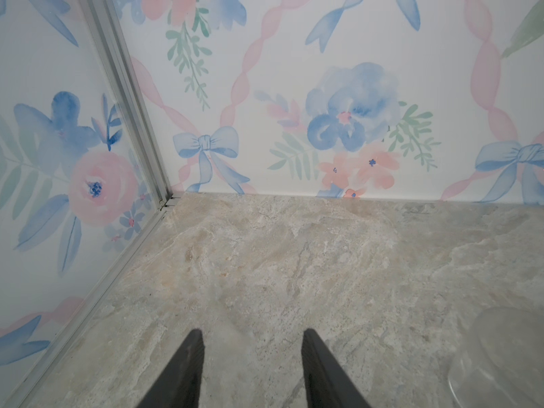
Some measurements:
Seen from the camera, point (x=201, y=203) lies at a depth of 0.467 m.
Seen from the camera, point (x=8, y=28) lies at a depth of 0.246 m.
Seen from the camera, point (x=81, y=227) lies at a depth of 0.343 m.
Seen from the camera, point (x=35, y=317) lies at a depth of 0.277 m.
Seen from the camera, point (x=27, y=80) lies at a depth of 0.265 m.
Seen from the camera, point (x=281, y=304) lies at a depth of 0.292 m.
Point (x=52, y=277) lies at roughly 0.298 m from the camera.
